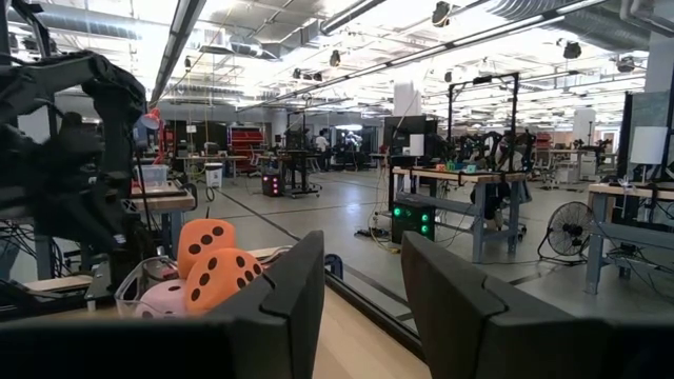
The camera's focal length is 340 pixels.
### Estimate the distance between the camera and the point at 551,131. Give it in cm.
roughly 532cm

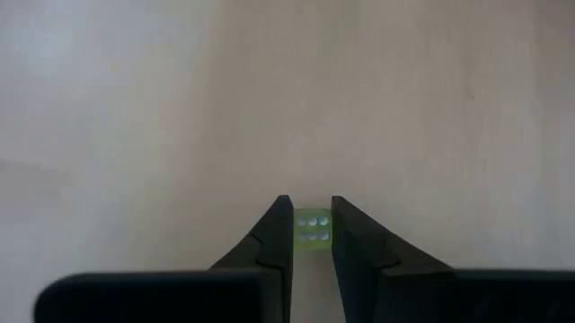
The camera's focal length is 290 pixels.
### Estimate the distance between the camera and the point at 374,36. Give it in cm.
roughly 14cm

